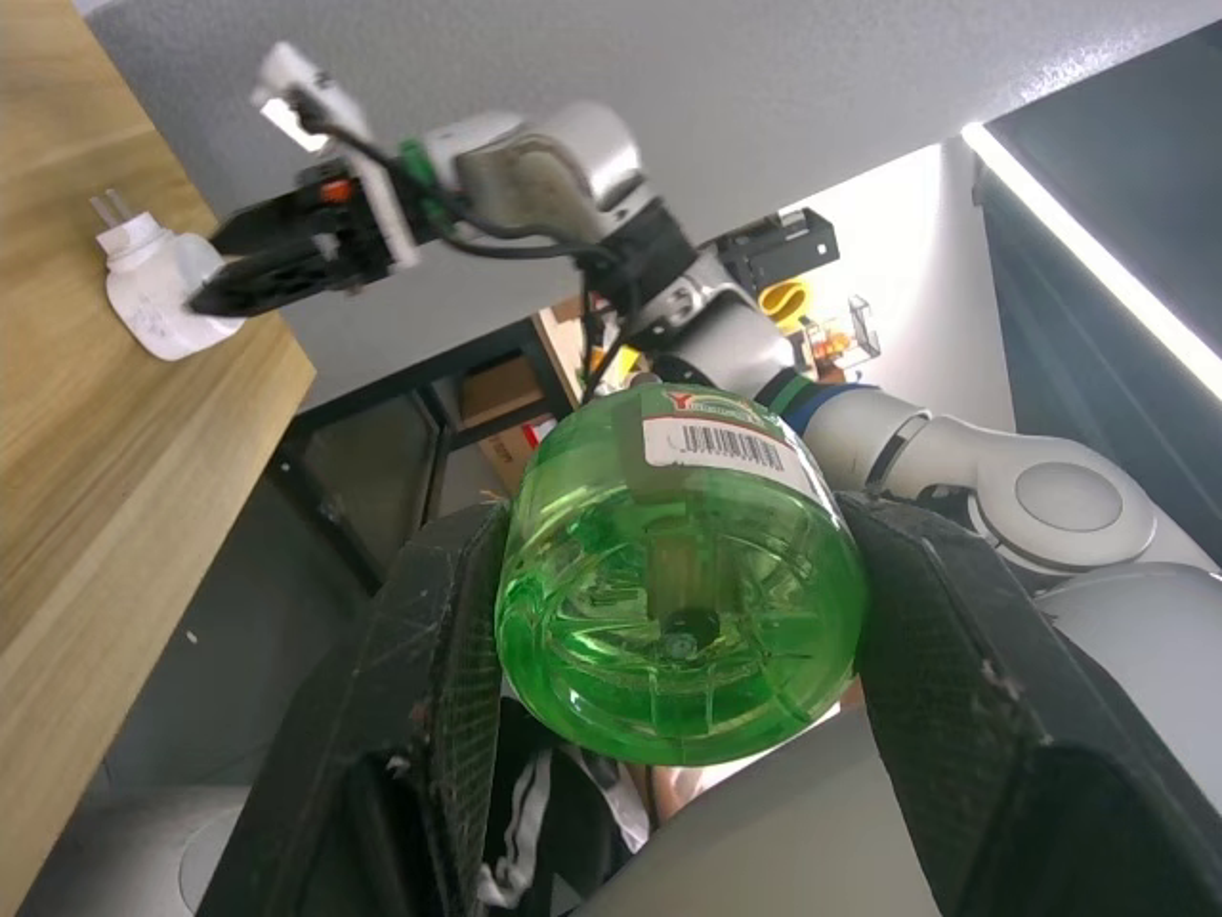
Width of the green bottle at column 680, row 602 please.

~4 centimetres

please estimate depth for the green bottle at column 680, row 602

~8 centimetres

